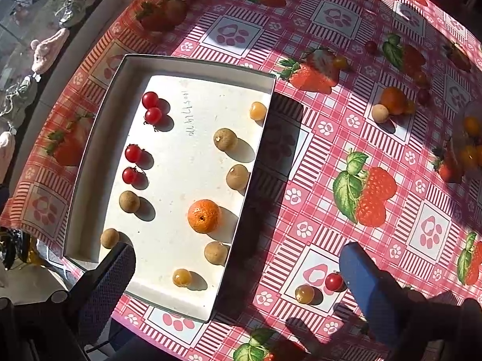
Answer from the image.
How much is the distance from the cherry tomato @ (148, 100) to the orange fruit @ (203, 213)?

Approximately 0.157 metres.

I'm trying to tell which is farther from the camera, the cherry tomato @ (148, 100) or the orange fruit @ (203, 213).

The cherry tomato.

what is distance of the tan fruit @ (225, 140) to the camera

Approximately 0.259 metres.

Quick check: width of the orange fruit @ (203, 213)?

Approximately 0.034 metres.

